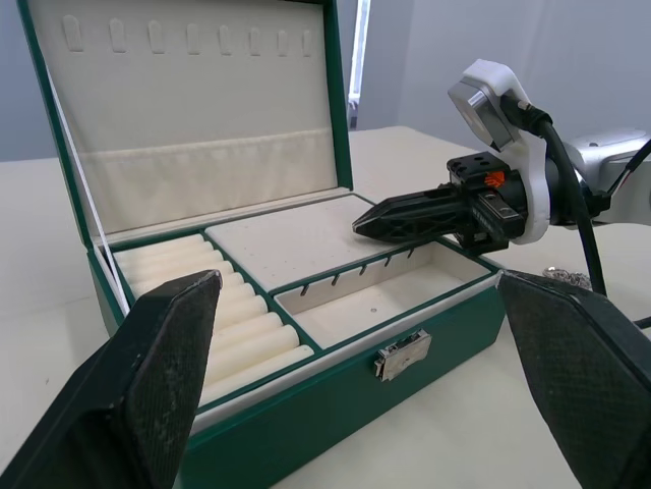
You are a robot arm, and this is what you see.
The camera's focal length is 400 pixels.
proximity winner the point at [229, 211] vs the point at [534, 278]: the point at [534, 278]
camera range to the point at [424, 435]: 22.4 cm
the point at [262, 413] depth (from camera): 16.1 cm
camera-to-point at [465, 358] distance: 26.6 cm
farther from lens, the point at [466, 271] or the point at [409, 319]: the point at [466, 271]
Distance (the point at [424, 435], the point at [465, 358]): 6.4 cm
